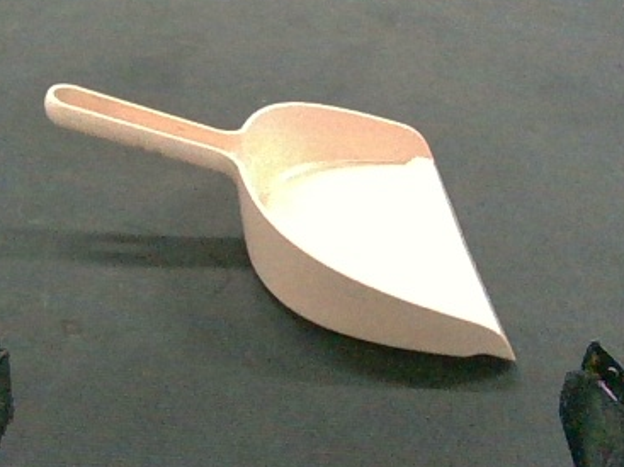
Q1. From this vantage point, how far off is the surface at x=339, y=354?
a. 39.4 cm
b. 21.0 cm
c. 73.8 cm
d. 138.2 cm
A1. a

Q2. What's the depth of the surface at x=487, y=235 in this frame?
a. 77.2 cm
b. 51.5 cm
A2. b

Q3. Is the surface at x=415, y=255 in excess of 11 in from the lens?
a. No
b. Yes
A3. b

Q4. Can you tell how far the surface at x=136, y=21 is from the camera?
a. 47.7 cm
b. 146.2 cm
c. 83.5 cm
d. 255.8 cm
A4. c

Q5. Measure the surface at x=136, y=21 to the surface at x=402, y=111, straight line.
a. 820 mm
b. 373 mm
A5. b

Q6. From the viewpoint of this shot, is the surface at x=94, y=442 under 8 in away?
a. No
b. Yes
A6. a

